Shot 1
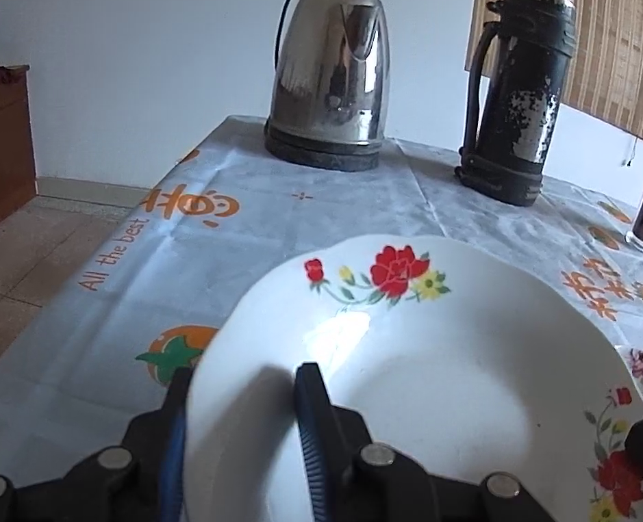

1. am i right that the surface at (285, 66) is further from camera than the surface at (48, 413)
Yes.
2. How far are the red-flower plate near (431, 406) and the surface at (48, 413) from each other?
0.173 metres.
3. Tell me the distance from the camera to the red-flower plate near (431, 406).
0.147 metres.
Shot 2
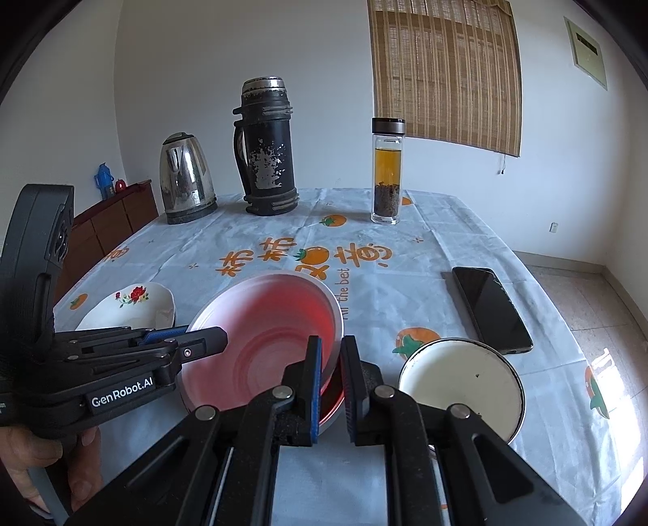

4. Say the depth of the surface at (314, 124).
1.542 metres.
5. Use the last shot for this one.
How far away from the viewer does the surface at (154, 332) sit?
0.139 metres.
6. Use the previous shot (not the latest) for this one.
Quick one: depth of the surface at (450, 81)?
1.670 metres.
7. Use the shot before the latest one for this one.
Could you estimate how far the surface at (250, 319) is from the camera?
0.125 metres.
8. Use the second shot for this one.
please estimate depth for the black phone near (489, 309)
0.268 metres.
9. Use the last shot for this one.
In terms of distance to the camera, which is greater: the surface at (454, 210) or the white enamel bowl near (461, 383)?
The surface at (454, 210).
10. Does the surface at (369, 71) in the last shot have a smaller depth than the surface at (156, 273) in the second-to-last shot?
No.
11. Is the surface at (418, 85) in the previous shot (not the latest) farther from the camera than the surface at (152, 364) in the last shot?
Yes.
